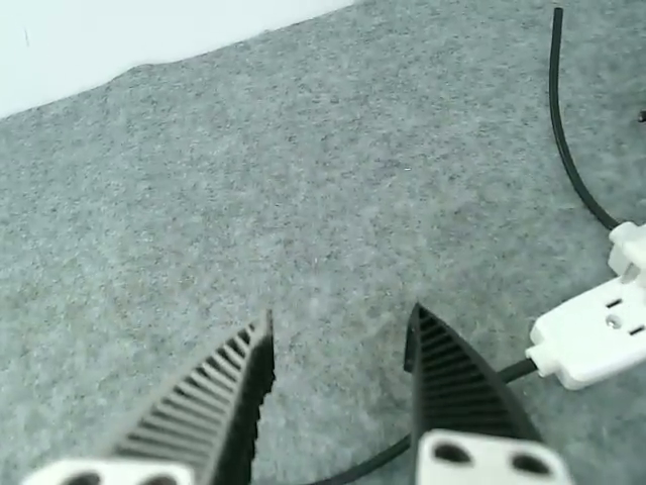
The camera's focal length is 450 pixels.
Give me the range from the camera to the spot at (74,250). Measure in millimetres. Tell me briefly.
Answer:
272 mm.
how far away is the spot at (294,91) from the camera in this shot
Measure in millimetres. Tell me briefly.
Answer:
Looks like 309 mm.
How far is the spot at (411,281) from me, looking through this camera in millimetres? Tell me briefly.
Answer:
Looks like 215 mm.
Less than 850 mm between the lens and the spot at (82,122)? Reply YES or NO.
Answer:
YES.
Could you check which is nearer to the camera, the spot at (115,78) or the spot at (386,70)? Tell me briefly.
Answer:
The spot at (386,70), I think.
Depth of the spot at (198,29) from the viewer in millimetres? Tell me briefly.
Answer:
Close to 349 mm.
